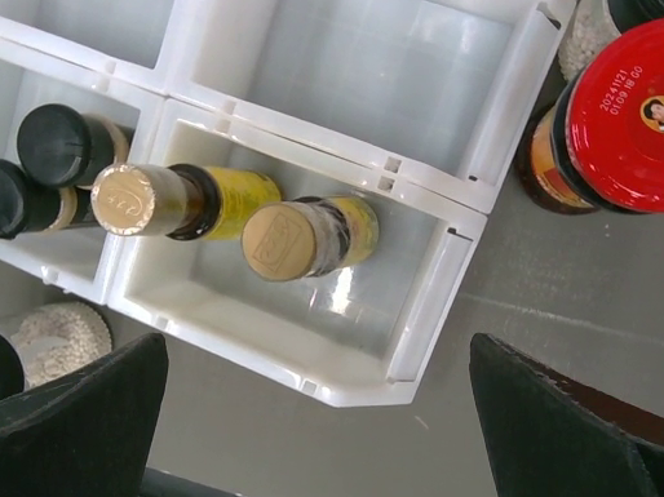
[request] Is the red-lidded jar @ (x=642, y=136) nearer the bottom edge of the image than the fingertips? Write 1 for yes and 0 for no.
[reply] 0
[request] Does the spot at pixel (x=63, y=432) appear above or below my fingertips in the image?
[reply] below
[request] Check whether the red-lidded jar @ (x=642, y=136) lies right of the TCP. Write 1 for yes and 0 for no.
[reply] 1
